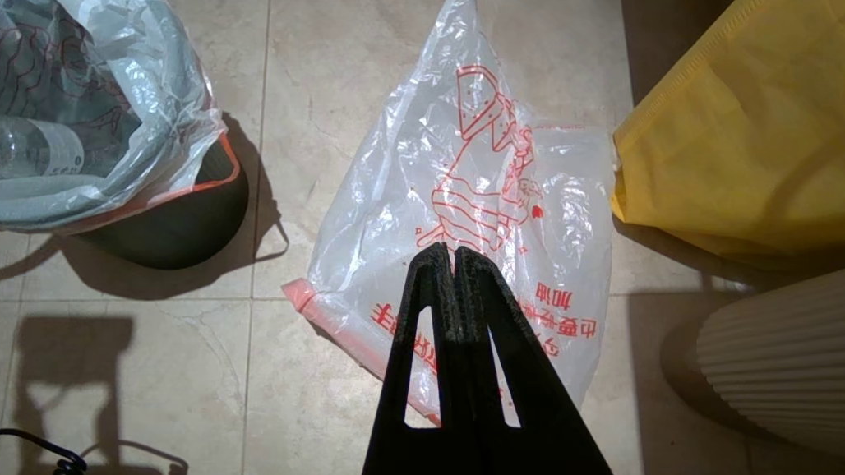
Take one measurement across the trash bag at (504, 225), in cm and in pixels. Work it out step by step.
True size ≈ 32.5 cm
Edges: (359, 147), (607, 281)
Size in pixels = sqrt((607 - 359)^2 + (281 - 147)^2) = 282 px
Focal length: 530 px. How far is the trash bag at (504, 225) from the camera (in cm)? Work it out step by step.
Distance = focal length * true size / size in pixels = 530 * 32.5 / 282 = 61.1 cm
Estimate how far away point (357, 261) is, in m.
0.613
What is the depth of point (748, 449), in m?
0.644
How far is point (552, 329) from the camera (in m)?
0.581
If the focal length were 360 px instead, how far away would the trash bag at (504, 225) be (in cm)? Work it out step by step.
Distance = focal length * true size / size in pixels = 360 * 32.5 / 282 = 41.5 cm
